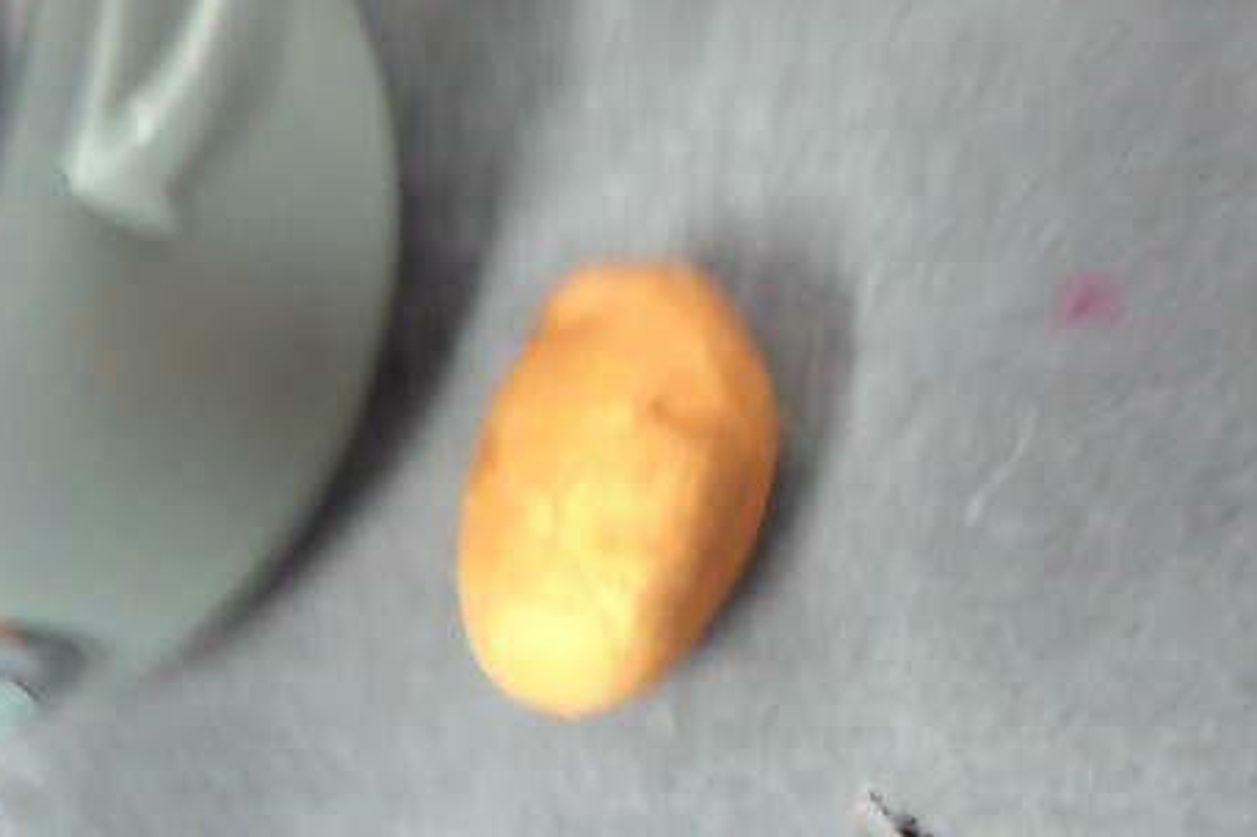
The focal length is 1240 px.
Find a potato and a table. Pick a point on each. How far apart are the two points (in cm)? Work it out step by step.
Potato: at (617, 482), depth ≈ 23.3 cm
Table: at (1089, 564), depth ≈ 23.9 cm
Gap in the image plane ≈ 9.2 cm
Depth gap = 23.9 - 23.3 = 0.6 cm
Straight-line distance = √(gap in the image plane² + depth gap²) = √(9.2² + 0.6²) = 9.2 cm
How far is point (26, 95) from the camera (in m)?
0.21
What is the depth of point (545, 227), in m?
0.31
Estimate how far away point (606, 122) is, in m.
0.31
